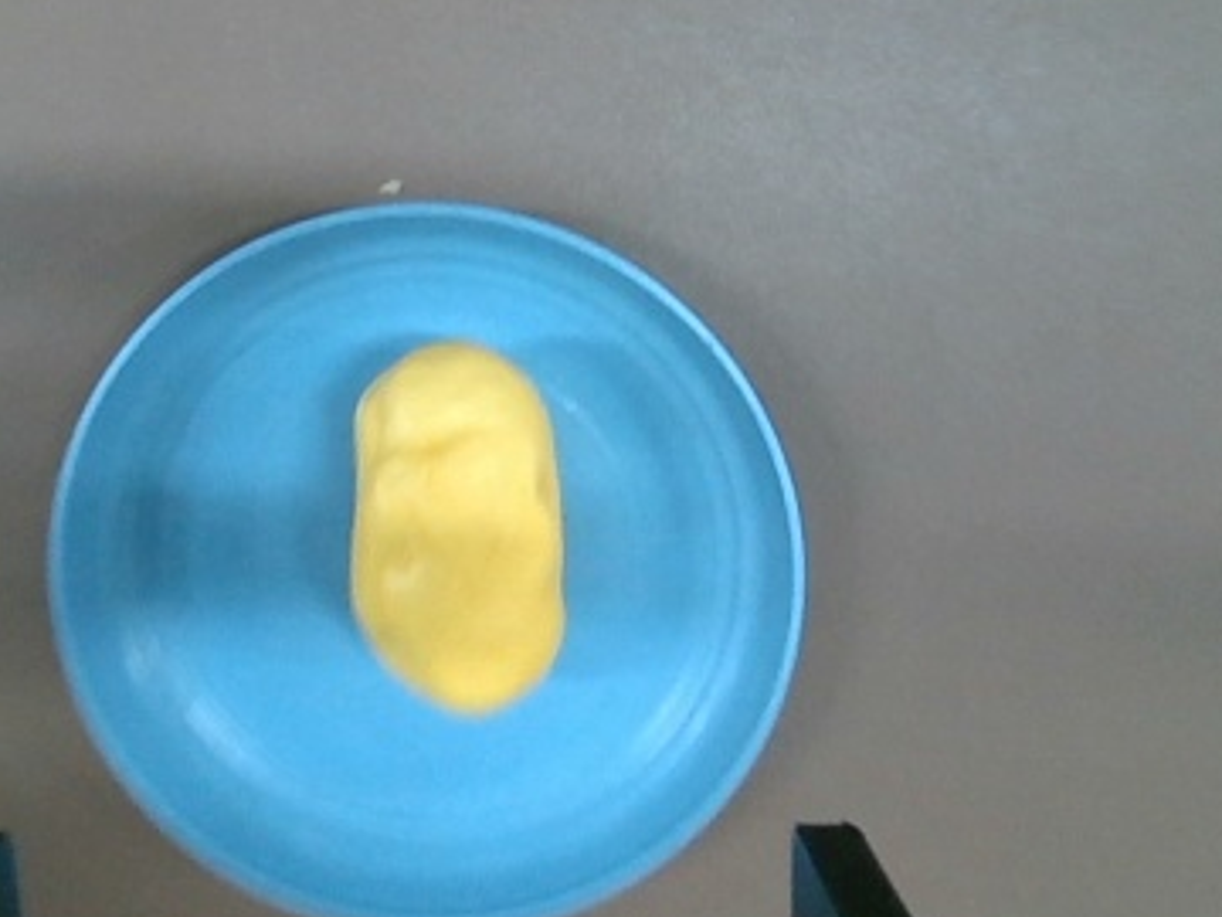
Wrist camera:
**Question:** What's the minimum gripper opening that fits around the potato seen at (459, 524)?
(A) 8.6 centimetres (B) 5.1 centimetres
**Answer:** B

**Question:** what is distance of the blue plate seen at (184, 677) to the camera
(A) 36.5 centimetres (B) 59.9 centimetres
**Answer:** A

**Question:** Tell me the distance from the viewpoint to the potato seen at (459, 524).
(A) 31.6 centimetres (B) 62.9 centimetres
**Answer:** A

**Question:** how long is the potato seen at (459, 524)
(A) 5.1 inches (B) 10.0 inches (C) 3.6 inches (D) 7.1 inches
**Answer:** C

